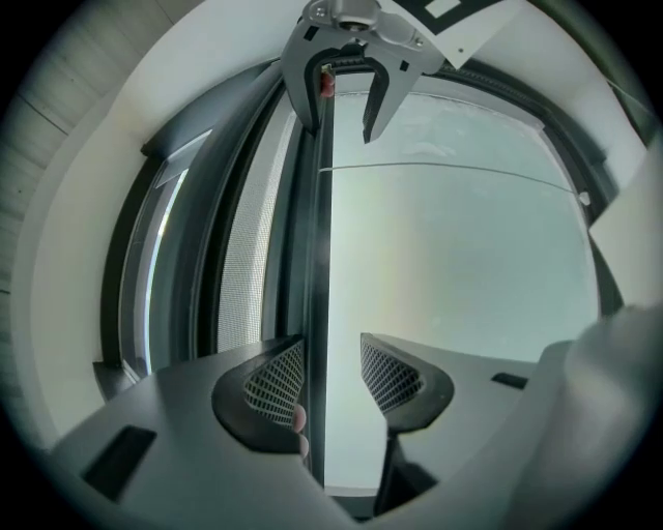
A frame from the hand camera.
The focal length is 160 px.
Q1. Find the real distance, not the image one, between the surface at x=377, y=353 and the surface at x=372, y=376. Answer in inches. A rough figure will do.
A1. 1 inch

Q2. The surface at x=382, y=405 is how far from the camera? Answer in inches. A rough figure will do.
A2. 3 inches

Q3. Is the surface at x=377, y=353 in excess of 2 inches from the lens?
A3. yes

Q4. What is the distance between the camera and the surface at x=372, y=376? Answer in inches. A rough figure will do.
A4. 4 inches

